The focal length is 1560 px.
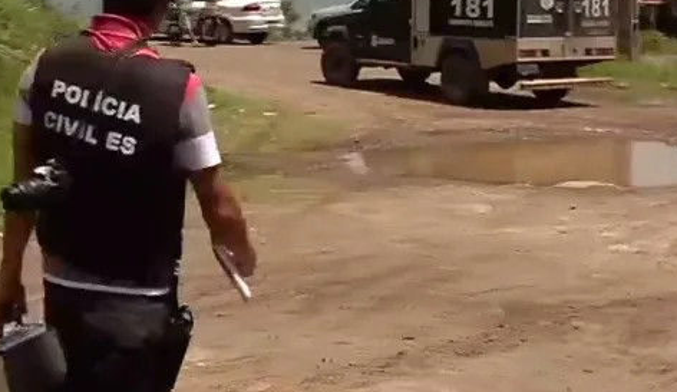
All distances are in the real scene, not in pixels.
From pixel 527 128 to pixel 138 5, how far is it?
14.7 metres

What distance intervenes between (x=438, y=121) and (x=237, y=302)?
10.2 m

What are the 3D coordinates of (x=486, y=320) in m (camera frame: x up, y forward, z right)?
(-0.71, 8.85, 0.84)

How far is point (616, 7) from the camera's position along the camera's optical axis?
22.1m

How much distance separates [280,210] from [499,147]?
4881 millimetres

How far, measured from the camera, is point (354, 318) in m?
8.89

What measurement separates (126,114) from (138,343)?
591 millimetres

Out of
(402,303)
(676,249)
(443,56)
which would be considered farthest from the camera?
(443,56)

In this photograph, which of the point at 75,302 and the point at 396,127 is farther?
the point at 396,127

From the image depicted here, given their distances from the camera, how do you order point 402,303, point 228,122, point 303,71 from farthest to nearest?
1. point 303,71
2. point 228,122
3. point 402,303

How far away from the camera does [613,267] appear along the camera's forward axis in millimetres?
10348

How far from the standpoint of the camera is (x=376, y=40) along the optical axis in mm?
22965

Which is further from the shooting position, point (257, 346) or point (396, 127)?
point (396, 127)

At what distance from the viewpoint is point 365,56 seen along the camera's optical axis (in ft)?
76.1

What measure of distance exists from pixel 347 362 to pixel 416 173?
7.14 meters

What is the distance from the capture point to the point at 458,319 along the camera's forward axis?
8887 millimetres

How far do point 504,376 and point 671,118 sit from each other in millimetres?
12456

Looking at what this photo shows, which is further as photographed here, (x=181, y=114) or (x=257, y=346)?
(x=257, y=346)

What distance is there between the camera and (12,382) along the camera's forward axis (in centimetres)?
403

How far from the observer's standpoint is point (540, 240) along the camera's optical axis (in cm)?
1129

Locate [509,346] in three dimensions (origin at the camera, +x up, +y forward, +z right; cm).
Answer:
(-80, 828, 91)

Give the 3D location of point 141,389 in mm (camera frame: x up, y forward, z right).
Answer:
(-498, 4037, -507)

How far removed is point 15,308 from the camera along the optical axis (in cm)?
427
